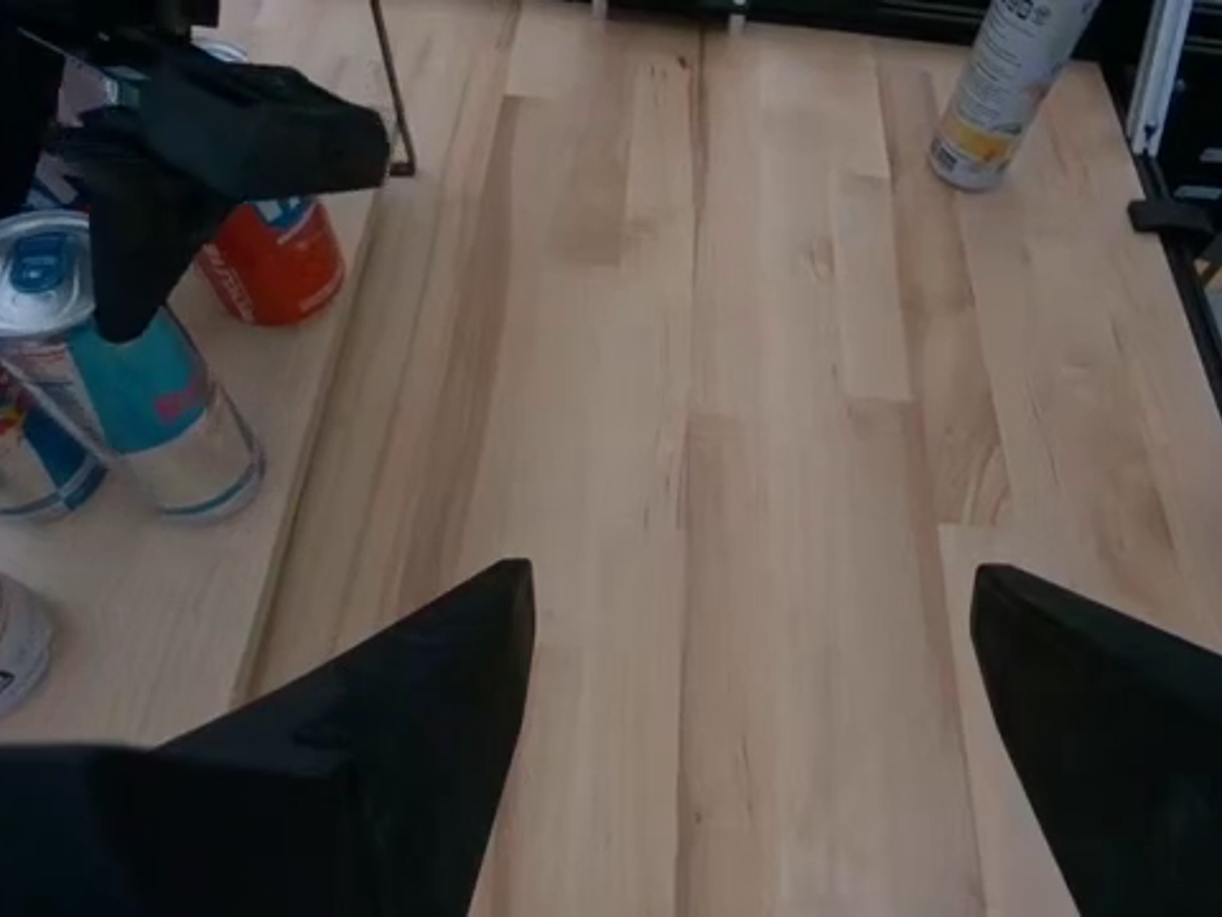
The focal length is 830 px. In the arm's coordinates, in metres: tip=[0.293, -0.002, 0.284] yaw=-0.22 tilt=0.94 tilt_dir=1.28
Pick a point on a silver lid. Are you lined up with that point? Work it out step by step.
Silver lid: at (14, 289)
Spot straight below the gripper: (666, 885)
Offset right in the image ≈ -0.221 m
Offset up in the image ≈ 0.145 m
Image right, in the arm's axes = (cos(yaw), sin(yaw)) = (cos(-0.22), sin(-0.22)) = (0.976, -0.218)
Image up, in the arm's axes = (-sin(yaw), cos(yaw)) = (0.218, 0.976)
Move = offset right × image right + offset up × image up = -0.221 × (0.976, -0.218) + 0.145 × (0.218, 0.976) = (-0.184, 0.190) m
Goal = tip + move = (0.293, -0.002) + (-0.184, 0.190) = (0.109, 0.188) m
Distance to move = √((-0.184)² + 0.190²) = 0.264 m
Lined up (within 0.02 m)? 0.264 ≥ 0.02, so no
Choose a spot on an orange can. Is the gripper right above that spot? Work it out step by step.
Orange can: at (273, 258)
Spot straight below the gripper: (666, 885)
Offset right in the image ≈ -0.197 m
Offset up in the image ≈ 0.249 m
Image right, in the arm's axes = (cos(yaw), sin(yaw)) = (cos(-0.22), sin(-0.22)) = (0.976, -0.218)
Image up, in the arm's axes = (-sin(yaw), cos(yaw)) = (0.218, 0.976)
Move = offset right × image right + offset up × image up = -0.197 × (0.976, -0.218) + 0.249 × (0.218, 0.976) = (-0.138, 0.286) m
Goal = tip + move = (0.293, -0.002) + (-0.138, 0.286) = (0.155, 0.284) m
Distance to move = √((-0.138)² + 0.286²) = 0.318 m
Lined up (within 0.02 m)? 0.318 ≥ 0.02, so no
